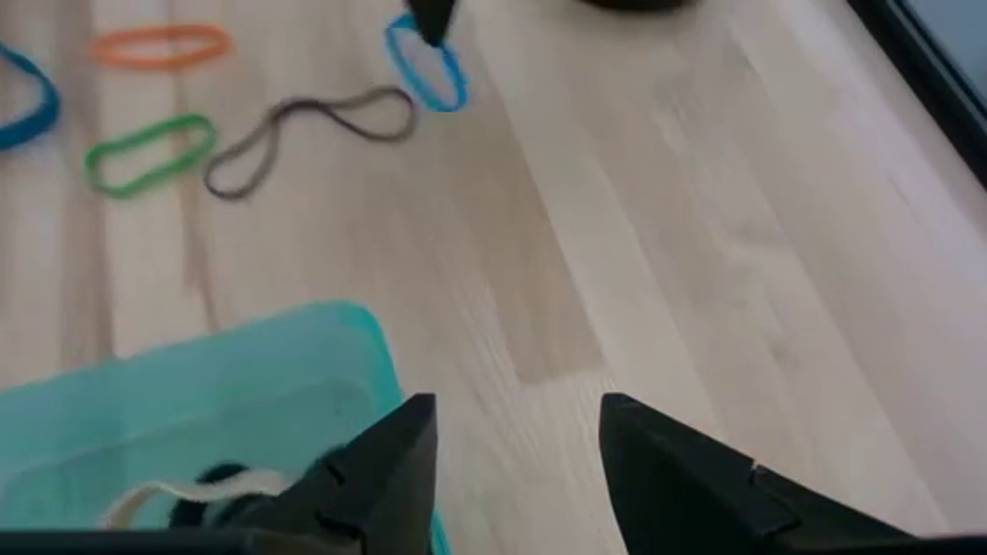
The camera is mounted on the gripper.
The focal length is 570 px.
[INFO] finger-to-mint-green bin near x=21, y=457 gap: 25 cm
